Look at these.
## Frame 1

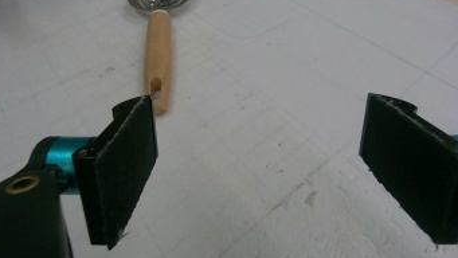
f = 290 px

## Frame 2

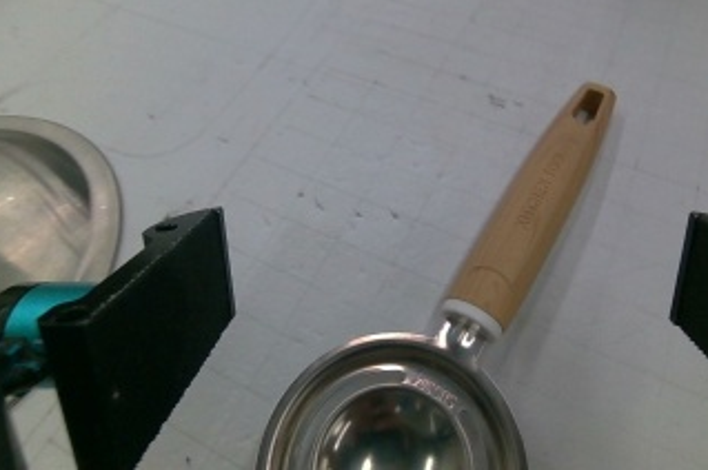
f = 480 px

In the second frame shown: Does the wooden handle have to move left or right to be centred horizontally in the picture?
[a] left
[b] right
a
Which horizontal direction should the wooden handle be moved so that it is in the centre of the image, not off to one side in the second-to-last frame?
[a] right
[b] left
a
